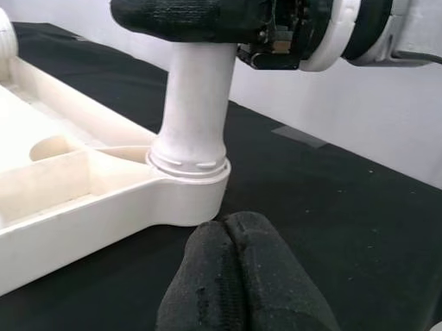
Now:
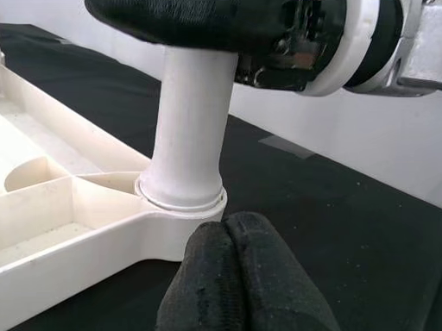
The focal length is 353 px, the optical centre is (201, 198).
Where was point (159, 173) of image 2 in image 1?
[167, 144]
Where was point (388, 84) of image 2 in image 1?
[382, 59]
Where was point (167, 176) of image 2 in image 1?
[175, 145]
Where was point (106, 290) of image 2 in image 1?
[120, 249]
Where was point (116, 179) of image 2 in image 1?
[130, 152]
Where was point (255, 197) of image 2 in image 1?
[261, 176]
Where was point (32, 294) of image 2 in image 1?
[54, 247]
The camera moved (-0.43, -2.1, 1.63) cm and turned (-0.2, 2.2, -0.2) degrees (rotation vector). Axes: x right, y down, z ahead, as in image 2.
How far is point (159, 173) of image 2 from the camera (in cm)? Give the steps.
Same point in image 1: (167, 144)
Lens distortion: small
Without the rotation = (167, 144) rotated by (0.2, -2.2, 0.2) degrees = (153, 142)
Shift in y = 142 − 173 = -31 px
Pixels from centre = 142 − 198 = -56 px
Depth = (focal length × move down − pixels from centre × move ahead) / shift = (353 × (-2.1) − (-56) × 1.63) / (-31) = (-741.3 − (-91.28)) / (-31) = -650.02 / (-31) = 21.0 cm
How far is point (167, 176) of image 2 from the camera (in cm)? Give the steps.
Same point in image 1: (175, 145)
Lens distortion: small
Without the rotation = (175, 145) rotated by (0.2, -2.2, 0.2) degrees = (161, 143)
Shift in y = 143 − 176 = -33 px
Pixels from centre = 143 − 198 = -55 px
Depth = (focal length × move down − pixels from centre × move ahead) / shift = (353 × (-2.1) − (-55) × 1.63) / (-33) = (-741.3 − (-89.65)) / (-33) = -651.65 / (-33) = 19.7 cm
